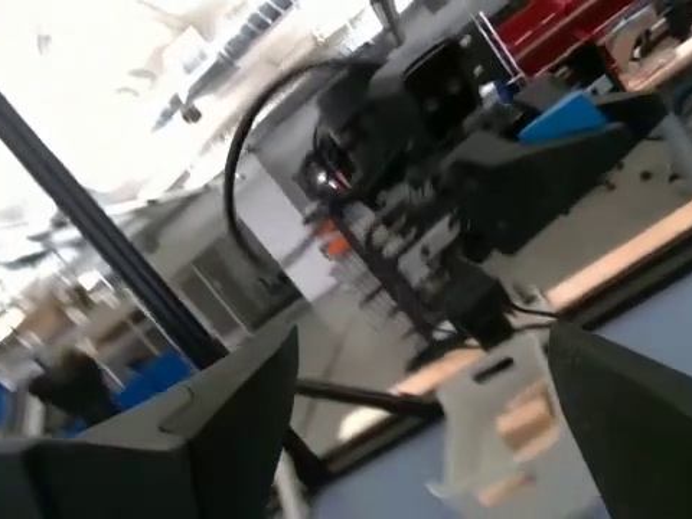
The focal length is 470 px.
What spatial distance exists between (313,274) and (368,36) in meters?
2.405

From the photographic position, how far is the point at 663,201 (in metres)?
2.527

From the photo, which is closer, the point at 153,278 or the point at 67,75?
the point at 153,278

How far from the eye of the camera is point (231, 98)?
445.3 centimetres

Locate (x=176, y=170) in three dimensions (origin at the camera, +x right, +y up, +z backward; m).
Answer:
(-1.670, 0.880, -4.742)

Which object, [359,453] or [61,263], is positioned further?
[61,263]

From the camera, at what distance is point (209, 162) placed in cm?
480.8

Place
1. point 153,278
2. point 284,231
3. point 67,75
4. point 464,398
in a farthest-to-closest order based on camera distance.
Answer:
1. point 284,231
2. point 67,75
3. point 153,278
4. point 464,398

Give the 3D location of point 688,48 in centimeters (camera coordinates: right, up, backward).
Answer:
(146.7, 90.6, -189.0)

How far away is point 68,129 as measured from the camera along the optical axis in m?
3.771

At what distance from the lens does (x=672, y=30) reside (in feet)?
6.534

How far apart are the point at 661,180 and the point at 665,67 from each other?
1.110 m

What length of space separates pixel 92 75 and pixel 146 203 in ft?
5.579

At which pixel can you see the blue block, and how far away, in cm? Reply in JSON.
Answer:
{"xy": [571, 116], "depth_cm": 19.6}

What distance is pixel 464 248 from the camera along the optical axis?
0.236 m

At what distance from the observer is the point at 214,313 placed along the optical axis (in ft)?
16.335

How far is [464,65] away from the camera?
0.849 feet

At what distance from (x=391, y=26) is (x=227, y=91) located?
1.631 meters
